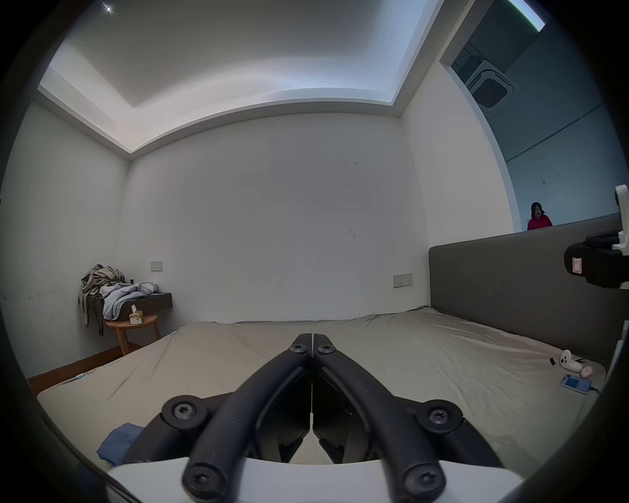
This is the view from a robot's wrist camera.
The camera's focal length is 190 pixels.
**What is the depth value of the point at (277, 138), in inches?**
57.1

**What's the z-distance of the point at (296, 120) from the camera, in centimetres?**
146.6

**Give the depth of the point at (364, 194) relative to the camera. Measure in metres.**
1.420

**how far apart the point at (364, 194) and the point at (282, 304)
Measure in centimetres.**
107.2

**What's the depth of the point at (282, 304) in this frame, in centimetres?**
135.8

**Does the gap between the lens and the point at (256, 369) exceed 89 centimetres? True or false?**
false

